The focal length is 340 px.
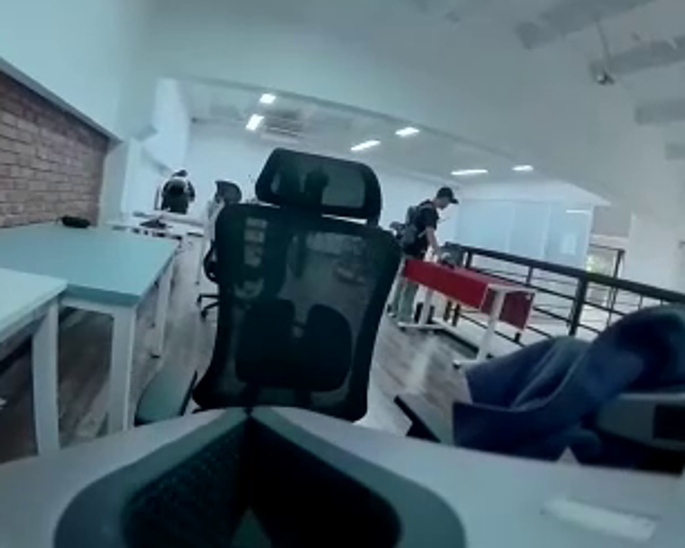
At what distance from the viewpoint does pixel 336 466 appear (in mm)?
79

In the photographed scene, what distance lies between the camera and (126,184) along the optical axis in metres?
2.421

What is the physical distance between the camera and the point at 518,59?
3.570m

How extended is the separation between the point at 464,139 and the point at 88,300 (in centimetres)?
374.1

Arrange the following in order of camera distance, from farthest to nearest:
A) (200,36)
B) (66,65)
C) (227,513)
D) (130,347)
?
(200,36) → (66,65) → (130,347) → (227,513)

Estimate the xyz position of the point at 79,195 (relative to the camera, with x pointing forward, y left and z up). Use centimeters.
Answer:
(187.9, 183.3, 54.2)

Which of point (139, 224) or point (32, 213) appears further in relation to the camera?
point (139, 224)

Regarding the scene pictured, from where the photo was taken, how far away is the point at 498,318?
2.972 meters

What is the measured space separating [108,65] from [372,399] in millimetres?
2815

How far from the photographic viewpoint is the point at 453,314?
401.8 centimetres

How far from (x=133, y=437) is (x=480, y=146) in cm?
414.9

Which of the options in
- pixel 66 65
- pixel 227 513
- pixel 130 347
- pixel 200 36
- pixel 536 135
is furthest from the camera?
pixel 536 135

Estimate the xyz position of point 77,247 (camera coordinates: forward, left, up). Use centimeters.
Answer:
(109.0, 105.5, 9.2)

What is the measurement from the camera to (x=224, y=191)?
2.642 metres

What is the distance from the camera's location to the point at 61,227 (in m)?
1.388

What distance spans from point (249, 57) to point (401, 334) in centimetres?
304.6

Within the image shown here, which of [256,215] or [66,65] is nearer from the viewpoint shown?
[256,215]

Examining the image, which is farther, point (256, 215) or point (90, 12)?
point (90, 12)

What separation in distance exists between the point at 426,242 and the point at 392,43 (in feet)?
6.800

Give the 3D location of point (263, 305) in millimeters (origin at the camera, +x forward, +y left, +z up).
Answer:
(921, 214, -89)

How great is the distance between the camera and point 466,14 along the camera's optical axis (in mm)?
3072

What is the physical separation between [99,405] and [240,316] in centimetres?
103.6

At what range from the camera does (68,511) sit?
4.4cm
